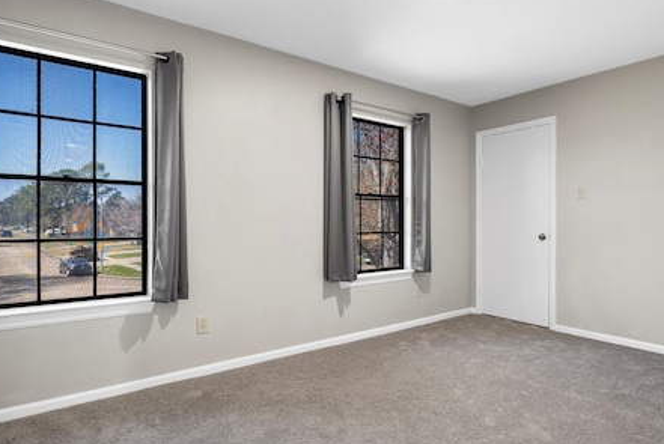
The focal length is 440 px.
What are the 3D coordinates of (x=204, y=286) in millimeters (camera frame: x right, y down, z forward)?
(-918, 461, 3186)

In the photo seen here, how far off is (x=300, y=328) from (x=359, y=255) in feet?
3.25

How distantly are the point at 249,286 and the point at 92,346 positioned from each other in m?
1.10

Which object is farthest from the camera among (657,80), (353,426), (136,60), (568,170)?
(568,170)

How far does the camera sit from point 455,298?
502 centimetres

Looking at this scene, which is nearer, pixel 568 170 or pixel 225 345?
pixel 225 345

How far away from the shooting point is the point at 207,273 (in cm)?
320

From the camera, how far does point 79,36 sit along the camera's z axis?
2647 millimetres

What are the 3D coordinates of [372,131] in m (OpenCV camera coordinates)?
(0.42, -0.93, 4.46)

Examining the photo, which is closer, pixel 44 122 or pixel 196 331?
pixel 44 122

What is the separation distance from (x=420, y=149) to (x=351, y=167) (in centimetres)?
103

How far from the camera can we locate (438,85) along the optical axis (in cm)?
438

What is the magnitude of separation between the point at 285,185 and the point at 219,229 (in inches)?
26.4

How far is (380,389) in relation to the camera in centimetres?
294

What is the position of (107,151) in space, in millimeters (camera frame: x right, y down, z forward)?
(-1459, -465, 2861)

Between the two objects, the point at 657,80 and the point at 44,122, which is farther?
the point at 657,80

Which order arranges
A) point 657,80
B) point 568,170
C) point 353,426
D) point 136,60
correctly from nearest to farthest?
point 353,426 → point 136,60 → point 657,80 → point 568,170

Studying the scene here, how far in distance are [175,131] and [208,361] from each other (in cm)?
165

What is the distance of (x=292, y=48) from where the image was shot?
138 inches

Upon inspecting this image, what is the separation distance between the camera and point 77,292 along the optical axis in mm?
2781

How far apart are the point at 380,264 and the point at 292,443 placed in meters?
2.47

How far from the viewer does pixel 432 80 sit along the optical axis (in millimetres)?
4238

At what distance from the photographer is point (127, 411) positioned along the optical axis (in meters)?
2.61
